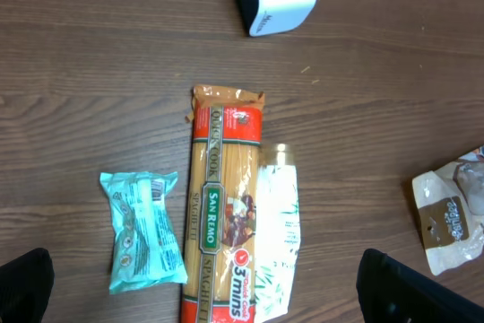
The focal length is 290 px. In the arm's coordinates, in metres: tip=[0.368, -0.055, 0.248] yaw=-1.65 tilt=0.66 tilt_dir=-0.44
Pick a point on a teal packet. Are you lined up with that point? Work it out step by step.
Teal packet: at (148, 259)
Spot straight below the gripper: (142, 225)
Error right in the image ≈ 0.007 m
Error up in the image ≈ -0.036 m
Image right, in the arm's axes = (cos(yaw), sin(yaw)) = (cos(-1.65), sin(-1.65)) = (-0.079, -0.997)
Image up, in the arm's axes = (-sin(yaw), cos(yaw)) = (0.997, -0.079)
Move = error right · image right + error up · image up = 0.007 · (-0.079, -0.997) + (-0.036) · (0.997, -0.079) = (-0.036, -0.004) m
Goal = tip + move = (0.368, -0.055) + (-0.036, -0.004) = (0.332, -0.059) m
Length of the move = √((-0.036)² + (-0.004)²) = 0.036 m
Lined up (within 0.02 m)? 0.036 ≥ 0.02, so no
